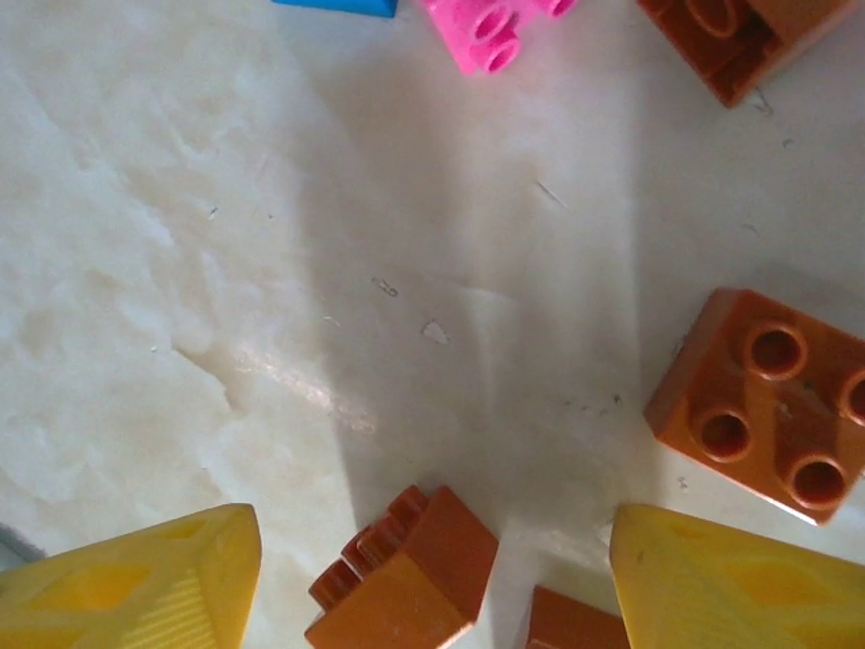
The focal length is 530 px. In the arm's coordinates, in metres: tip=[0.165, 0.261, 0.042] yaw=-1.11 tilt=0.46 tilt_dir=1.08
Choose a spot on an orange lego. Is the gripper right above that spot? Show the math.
Orange lego: pixel (758, 399)
Spot straight below the gripper: (474, 468)
Offset right in the picture ≈ 0.054 m
Offset up in the picture ≈ 0.023 m
Picture right, in the arm's axes = (cos(yaw), sin(yaw)) = (cos(-1.11), sin(-1.11)) = (0.445, -0.896)
Picture up, in the arm's axes = (-sin(yaw), cos(yaw)) = (0.896, 0.445)
Move = offset right × picture right + offset up × picture up = 0.054 × (0.445, -0.896) + 0.023 × (0.896, 0.445) = (0.045, -0.038) m
New position = tip + move = (0.165, 0.261) + (0.045, -0.038) = (0.210, 0.223) m
Distance to move = √(0.045² + (-0.038)²) = 0.059 m
Lined up (within 0.02 m)? 0.059 ≥ 0.02, so no
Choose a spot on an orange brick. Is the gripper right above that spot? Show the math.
Orange brick: pixel (734, 41)
Spot straight below the gripper: (474, 468)
Offset right in the picture ≈ 0.050 m
Offset up in the picture ≈ 0.088 m
Picture right, in the arm's axes = (cos(yaw), sin(yaw)) = (cos(-1.11), sin(-1.11)) = (0.445, -0.896)
Picture up, in the arm's axes = (-sin(yaw), cos(yaw)) = (0.896, 0.445)
Move = offset right × picture right + offset up × picture up = 0.050 × (0.445, -0.896) + 0.088 × (0.896, 0.445) = (0.101, -0.006) m
New position = tip + move = (0.165, 0.261) + (0.101, -0.006) = (0.266, 0.255) m
Distance to move = √(0.101² + (-0.006)²) = 0.101 m
Lined up (within 0.02 m)? 0.101 ≥ 0.02, so no
